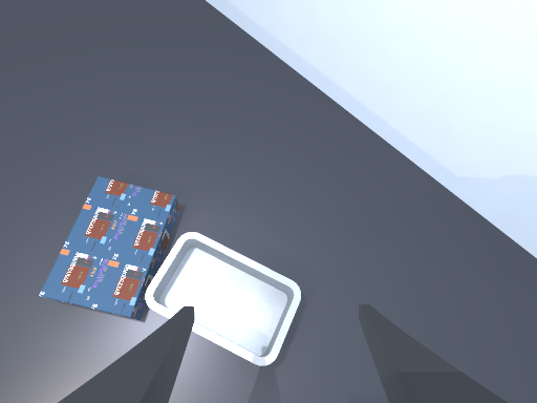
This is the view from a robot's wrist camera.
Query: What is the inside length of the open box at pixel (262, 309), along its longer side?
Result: About 6 in
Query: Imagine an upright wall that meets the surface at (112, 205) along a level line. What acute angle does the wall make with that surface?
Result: About 90 degrees
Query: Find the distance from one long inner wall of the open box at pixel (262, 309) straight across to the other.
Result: About 3 in
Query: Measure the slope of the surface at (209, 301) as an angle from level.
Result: About 0 degrees
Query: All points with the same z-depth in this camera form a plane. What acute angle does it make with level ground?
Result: About 25 degrees
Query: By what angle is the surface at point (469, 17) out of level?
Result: About 90 degrees
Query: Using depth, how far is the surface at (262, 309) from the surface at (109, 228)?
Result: About 8 in
